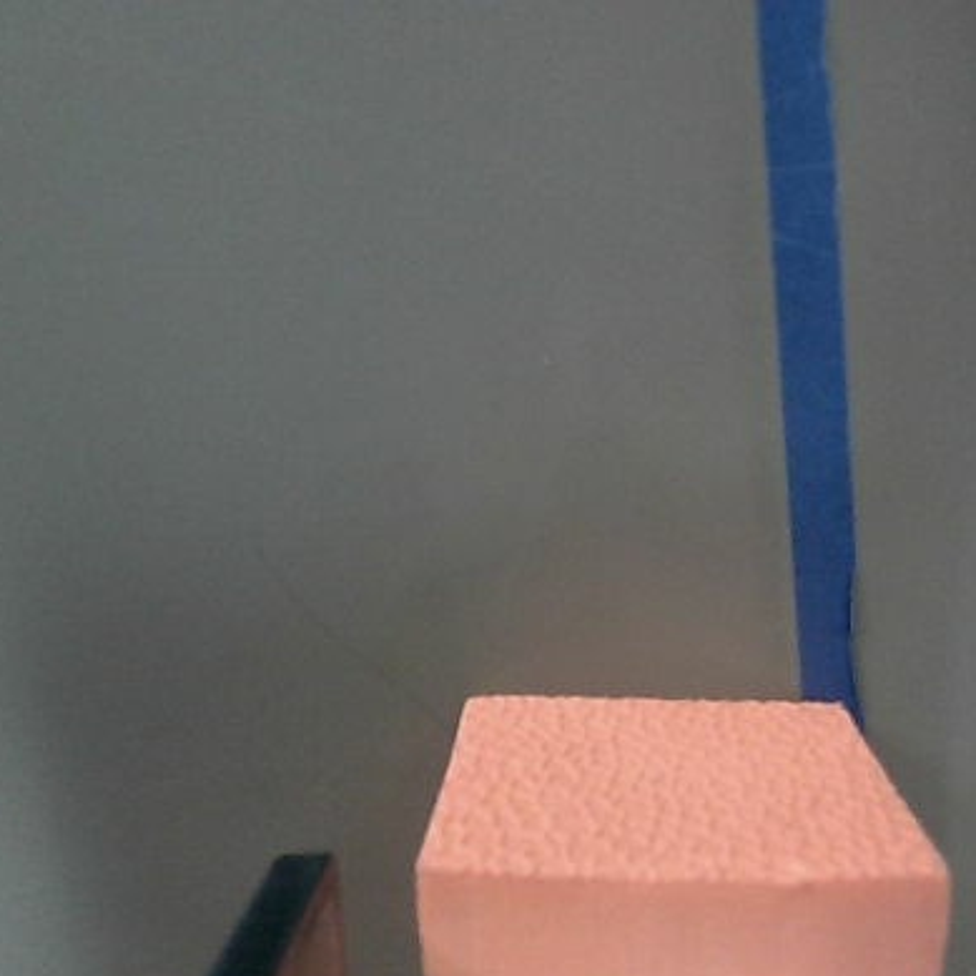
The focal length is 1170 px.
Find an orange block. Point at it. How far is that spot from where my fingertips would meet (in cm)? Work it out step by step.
Where the fingertips would meet: at (689, 883), depth ~ 15.9 cm
Orange block: at (681, 901), depth ~ 12.9 cm
Forward = object depth - fingertip depth = 12.9 - 15.9 = -3.0 cm
Right of the fingertips ~ -0.3 cm
Down from the fingertips ~ -0.5 cm
Distance = sqrt(forward**2 + right**2 + down**2) = sqrt((-3.0)**2 + (-0.3)**2 + (-0.5)**2) = 3.1 cm
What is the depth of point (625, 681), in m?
0.188
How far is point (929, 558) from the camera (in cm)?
18.4
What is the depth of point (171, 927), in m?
0.196
